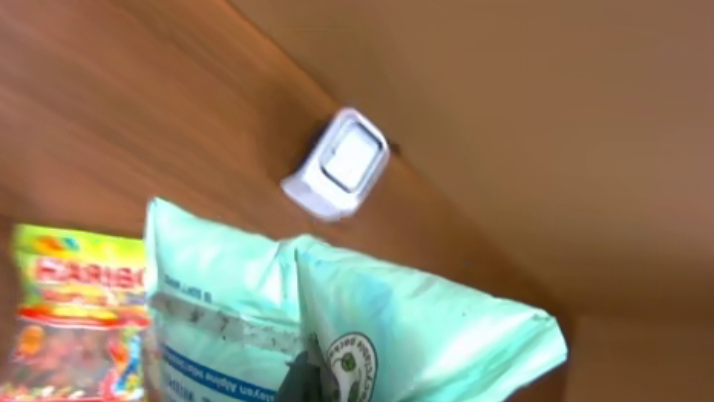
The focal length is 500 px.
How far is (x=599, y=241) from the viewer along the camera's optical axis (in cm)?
82.3

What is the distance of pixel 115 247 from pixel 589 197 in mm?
628

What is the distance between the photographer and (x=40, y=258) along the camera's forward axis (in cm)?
44.3

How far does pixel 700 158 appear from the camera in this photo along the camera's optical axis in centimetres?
58.4

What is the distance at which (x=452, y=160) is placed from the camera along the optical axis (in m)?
0.767

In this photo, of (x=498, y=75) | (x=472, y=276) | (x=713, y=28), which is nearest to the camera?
(x=713, y=28)

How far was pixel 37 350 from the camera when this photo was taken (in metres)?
0.425

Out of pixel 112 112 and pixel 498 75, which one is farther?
pixel 498 75

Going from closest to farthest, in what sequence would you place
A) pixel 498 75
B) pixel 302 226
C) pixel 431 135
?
pixel 498 75 → pixel 302 226 → pixel 431 135

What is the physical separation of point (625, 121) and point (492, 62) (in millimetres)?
174

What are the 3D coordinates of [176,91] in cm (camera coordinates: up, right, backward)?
(12.6, -20.6, -57.4)

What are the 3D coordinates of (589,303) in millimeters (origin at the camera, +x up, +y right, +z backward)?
(-217, 496, -1047)

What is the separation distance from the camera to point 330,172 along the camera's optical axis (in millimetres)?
619

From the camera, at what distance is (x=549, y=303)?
104.1 cm

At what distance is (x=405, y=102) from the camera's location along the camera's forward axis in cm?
67.9

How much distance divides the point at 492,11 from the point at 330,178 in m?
0.265

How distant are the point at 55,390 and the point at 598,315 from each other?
102.8cm

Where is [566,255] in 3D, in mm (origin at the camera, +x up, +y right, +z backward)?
(-100, 385, -905)

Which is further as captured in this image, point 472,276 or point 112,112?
point 472,276

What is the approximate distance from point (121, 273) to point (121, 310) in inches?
1.36

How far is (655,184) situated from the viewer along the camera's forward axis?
65.2cm

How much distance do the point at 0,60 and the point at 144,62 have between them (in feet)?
0.438

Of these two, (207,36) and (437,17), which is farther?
(207,36)
